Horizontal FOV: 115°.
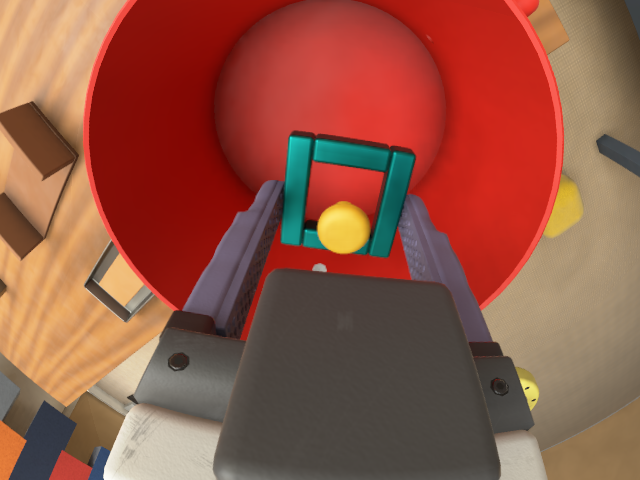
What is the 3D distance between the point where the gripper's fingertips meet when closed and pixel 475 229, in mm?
86

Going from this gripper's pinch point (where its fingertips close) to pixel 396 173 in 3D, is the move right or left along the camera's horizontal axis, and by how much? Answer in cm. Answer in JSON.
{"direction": "right", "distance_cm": 2.4}

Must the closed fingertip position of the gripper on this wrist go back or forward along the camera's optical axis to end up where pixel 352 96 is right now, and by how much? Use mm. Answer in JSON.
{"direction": "forward", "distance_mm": 83}

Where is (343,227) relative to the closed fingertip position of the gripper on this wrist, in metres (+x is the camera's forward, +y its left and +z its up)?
(-0.040, 0.002, -0.016)

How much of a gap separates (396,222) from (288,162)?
0.201 feet

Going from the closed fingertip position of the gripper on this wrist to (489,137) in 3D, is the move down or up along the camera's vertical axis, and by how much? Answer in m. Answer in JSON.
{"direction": "up", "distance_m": 0.043}

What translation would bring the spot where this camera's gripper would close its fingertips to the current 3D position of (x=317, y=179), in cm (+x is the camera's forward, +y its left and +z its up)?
(12.8, 1.4, 3.6)

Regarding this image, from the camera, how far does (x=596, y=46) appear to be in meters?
0.69

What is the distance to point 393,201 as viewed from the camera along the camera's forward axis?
5.98 inches

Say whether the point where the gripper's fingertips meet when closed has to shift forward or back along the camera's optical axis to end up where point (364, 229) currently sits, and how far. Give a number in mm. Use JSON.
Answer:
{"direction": "back", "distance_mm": 40}

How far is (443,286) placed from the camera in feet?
0.16

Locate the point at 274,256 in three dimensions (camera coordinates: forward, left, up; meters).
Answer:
(0.254, 0.037, -0.013)

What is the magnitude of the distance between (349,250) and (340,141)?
0.162 feet

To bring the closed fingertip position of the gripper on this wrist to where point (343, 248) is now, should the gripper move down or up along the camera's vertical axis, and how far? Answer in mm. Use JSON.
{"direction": "down", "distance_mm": 24}

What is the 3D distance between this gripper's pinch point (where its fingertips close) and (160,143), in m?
0.12

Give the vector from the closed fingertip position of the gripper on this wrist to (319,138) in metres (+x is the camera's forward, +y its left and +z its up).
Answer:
(-0.028, 0.012, 0.025)

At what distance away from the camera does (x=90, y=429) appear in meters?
2.02

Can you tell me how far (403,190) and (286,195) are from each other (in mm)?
57

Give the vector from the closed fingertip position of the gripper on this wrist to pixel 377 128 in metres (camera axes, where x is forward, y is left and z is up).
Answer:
(0.097, -0.038, 0.077)

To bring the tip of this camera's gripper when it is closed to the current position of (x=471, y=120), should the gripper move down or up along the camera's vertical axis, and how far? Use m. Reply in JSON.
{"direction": "up", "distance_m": 0.063}
